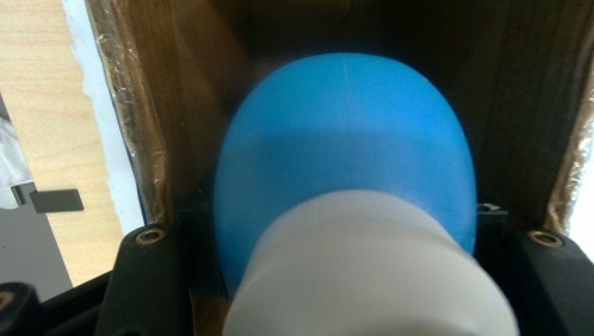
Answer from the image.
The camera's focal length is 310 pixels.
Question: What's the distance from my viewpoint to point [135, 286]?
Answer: Looks like 6.7 centimetres.

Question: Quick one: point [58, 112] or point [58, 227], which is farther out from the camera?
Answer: Point [58, 227], by depth.

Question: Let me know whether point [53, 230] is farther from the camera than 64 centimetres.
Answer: No.

